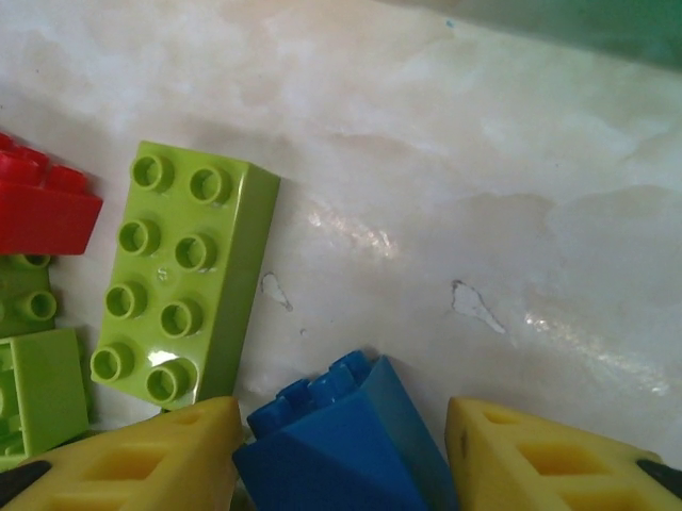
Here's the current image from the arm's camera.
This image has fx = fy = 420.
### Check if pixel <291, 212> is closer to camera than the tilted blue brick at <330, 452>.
no

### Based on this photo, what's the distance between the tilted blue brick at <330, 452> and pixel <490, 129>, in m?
approx 0.084 meters

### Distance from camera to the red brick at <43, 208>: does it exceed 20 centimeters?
no

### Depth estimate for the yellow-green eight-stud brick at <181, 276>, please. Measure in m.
It's roughly 0.101 meters from the lens.

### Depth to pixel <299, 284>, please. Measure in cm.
11.4 centimeters from the camera.

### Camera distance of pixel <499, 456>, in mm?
65 millimeters or so.

